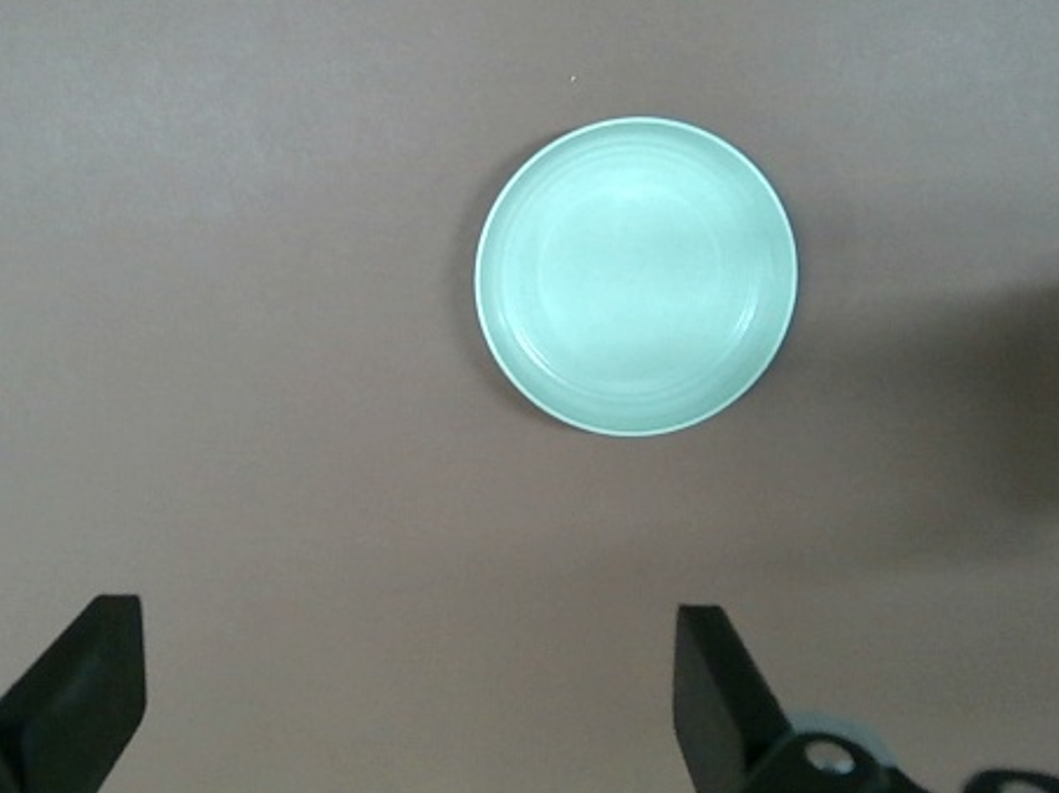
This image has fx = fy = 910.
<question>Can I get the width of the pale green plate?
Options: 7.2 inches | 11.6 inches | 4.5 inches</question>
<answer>7.2 inches</answer>
